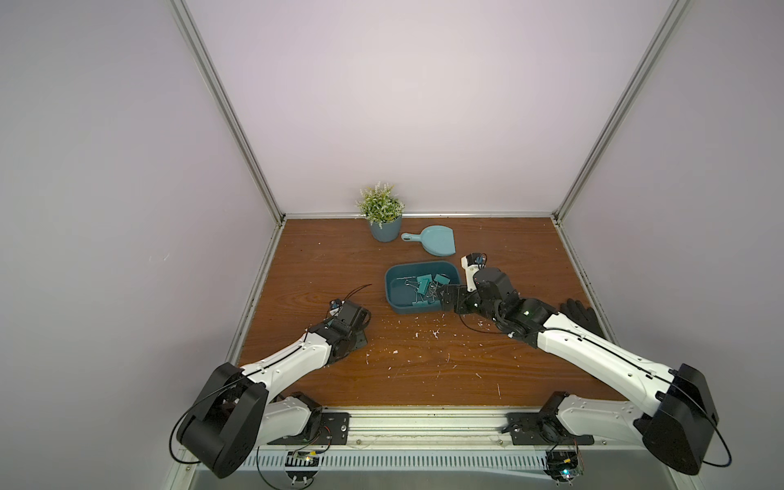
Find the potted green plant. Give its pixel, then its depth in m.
(379, 204), 1.029 m
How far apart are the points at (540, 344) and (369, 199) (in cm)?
69.5
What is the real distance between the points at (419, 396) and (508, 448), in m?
0.244
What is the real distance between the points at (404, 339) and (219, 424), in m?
0.549
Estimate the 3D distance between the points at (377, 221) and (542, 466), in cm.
81.1
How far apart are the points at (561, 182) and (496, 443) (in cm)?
90.7
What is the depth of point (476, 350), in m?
0.874
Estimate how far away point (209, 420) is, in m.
0.433
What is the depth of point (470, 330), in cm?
61.9
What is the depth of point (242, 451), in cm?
43.1
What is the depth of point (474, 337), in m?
0.906
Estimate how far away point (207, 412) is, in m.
0.426
